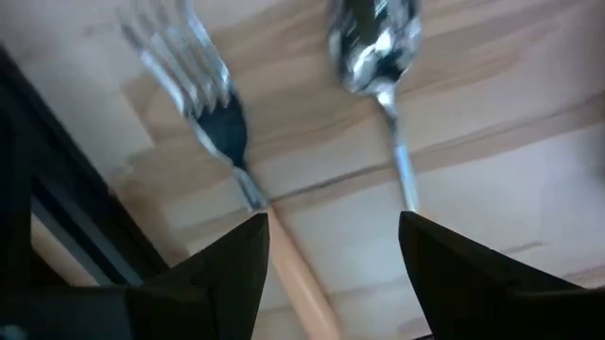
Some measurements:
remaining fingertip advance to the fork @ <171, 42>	3.4 cm
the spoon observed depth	11.2 cm
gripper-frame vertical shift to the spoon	up 6.8 cm
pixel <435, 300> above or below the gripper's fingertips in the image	below
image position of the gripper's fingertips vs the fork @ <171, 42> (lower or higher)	lower
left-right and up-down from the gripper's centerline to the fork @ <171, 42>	left 6.3 cm, then up 6.3 cm
